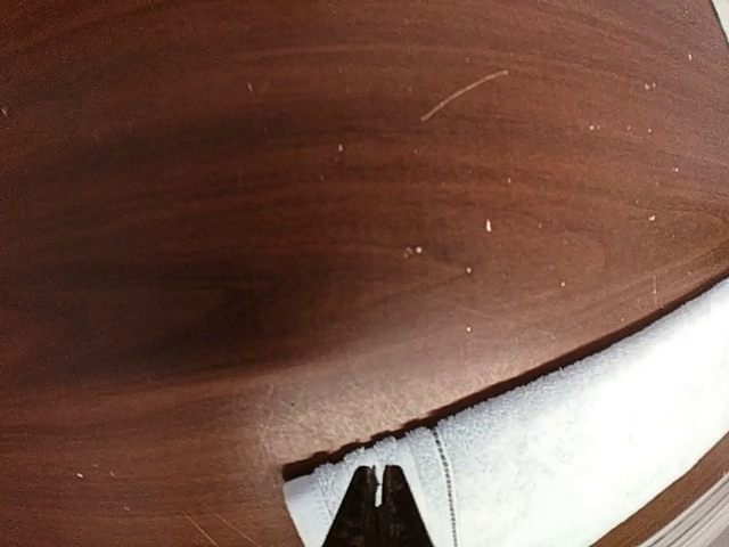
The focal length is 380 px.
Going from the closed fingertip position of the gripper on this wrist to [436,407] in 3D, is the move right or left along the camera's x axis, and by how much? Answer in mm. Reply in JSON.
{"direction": "right", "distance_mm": 27}

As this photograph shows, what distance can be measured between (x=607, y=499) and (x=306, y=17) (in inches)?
12.61

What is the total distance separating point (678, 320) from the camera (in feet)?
0.655

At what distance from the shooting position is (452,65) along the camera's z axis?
0.494ft

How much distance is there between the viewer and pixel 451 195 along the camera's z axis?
15.6 centimetres

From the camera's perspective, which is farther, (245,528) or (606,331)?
(606,331)

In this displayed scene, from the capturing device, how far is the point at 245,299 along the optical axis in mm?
141

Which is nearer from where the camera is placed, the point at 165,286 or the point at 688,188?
the point at 165,286

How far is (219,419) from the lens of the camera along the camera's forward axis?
143mm

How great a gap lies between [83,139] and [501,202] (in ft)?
0.598

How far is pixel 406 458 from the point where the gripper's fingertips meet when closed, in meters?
0.070

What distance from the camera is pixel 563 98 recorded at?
165mm

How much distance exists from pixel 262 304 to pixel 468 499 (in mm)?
135

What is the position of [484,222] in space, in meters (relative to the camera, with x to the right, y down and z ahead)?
(0.048, -0.027, 0.161)

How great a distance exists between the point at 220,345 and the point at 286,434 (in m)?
0.046

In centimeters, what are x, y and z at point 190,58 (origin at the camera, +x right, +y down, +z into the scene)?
(-7.5, -9.2, 12.5)

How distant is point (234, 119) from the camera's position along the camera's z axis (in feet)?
0.435

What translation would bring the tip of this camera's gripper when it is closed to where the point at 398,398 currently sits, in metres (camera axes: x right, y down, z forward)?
(0.009, -0.004, 0.066)

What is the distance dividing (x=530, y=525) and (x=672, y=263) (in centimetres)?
18.6

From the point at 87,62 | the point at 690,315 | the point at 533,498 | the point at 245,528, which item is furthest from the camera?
the point at 690,315

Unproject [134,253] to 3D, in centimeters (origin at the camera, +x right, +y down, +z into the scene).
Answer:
(-9.3, -1.2, 12.9)

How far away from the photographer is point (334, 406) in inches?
6.03

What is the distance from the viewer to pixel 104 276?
0.127m

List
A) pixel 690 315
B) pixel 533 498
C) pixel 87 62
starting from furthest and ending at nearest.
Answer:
pixel 690 315
pixel 533 498
pixel 87 62

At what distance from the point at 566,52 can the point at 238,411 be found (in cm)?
24.0

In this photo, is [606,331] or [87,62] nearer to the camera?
[87,62]

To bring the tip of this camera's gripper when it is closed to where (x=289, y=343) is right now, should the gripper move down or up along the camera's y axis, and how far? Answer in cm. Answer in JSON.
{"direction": "up", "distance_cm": 3.0}
